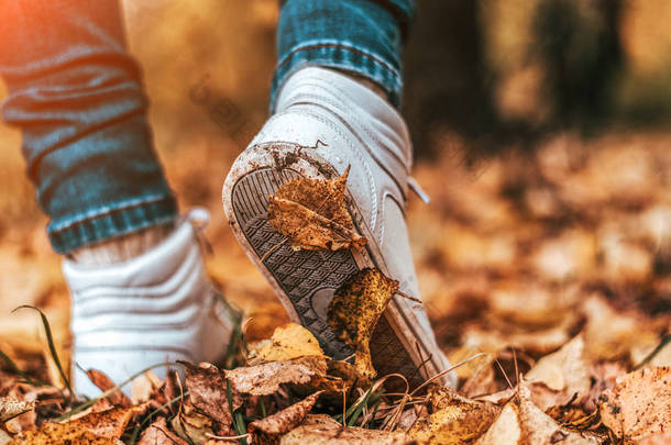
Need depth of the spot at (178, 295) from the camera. It's roughly 24.7in from the lens.
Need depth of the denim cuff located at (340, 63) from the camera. It's roughly 22.4in from the lens.
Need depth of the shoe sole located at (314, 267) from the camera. It's roughly 20.3in from the lens.
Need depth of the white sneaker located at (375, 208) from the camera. It's roughly 20.9in from the lens.
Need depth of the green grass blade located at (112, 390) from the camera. It's roughly 22.0in from the lens.
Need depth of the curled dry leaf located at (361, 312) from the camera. It's roughly 20.4in from the lens.
